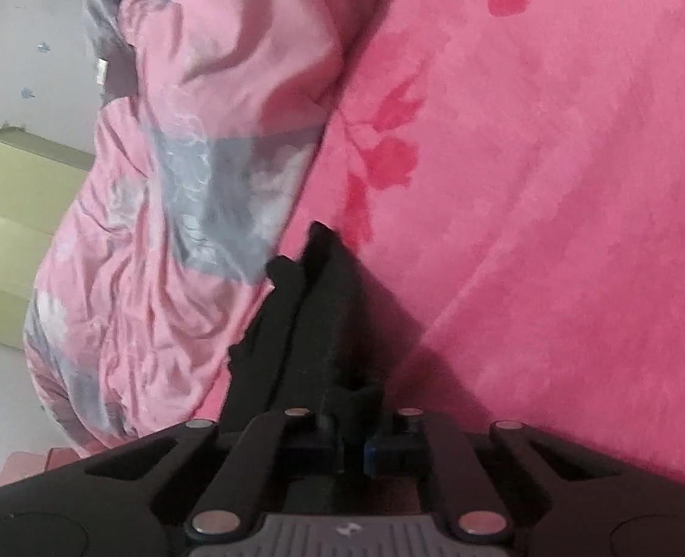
distance camera the surface at (270, 36)
Use a full sentence.
=> Judging by eye, the surface at (270, 36) is 35.9 cm from the camera.
distance camera the surface at (236, 470)
Use a full sentence.
=> Judging by eye, the surface at (236, 470) is 7.0 cm from the camera.
distance camera the surface at (592, 359)
Use a full sentence.
=> Judging by eye, the surface at (592, 359) is 10.1 cm from the camera.
distance camera the surface at (135, 244)
Use a full sentence.
=> Judging by eye, the surface at (135, 244) is 62.5 cm from the camera.
distance camera the surface at (607, 255)
Use a full sentence.
=> Judging by eye, the surface at (607, 255) is 10.6 cm from the camera.
distance camera the surface at (213, 84)
Use a full sentence.
=> Judging by eye, the surface at (213, 84) is 36.7 cm from the camera.
